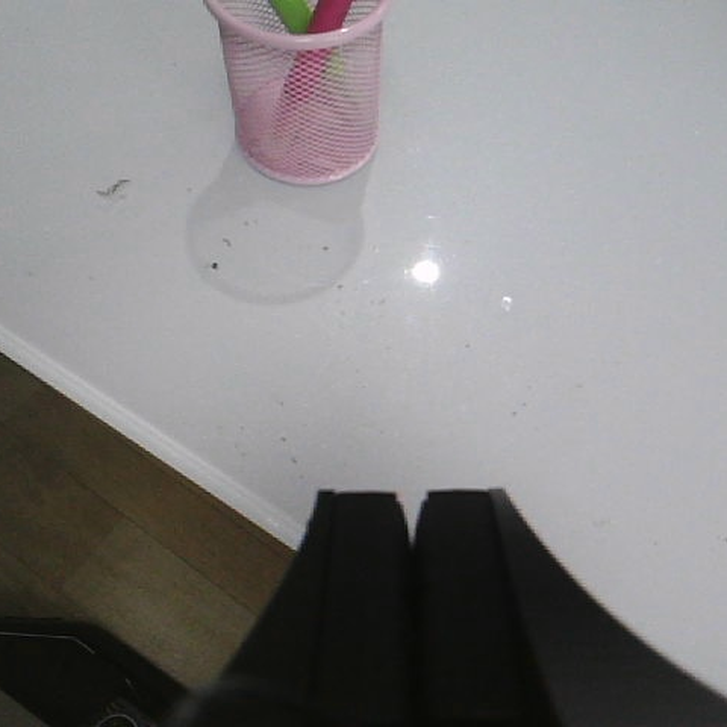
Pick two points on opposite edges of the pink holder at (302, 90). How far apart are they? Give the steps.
Actual size: about 7.4 cm
Edges: (230, 92), (377, 92)
Size in the image = 377 - 230 = 147 px
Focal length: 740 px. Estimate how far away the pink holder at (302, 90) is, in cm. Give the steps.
Distance = focal length * actual size / size in the image = 740 * 7.4 / 147 = 37.3 cm
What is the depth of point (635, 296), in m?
0.394
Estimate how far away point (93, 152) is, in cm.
41.4
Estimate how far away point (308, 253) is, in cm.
39.3
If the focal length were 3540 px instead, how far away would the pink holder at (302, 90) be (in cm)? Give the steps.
Distance = focal length * actual size / size in the image = 3540 * 7.4 / 147 = 178.2 cm
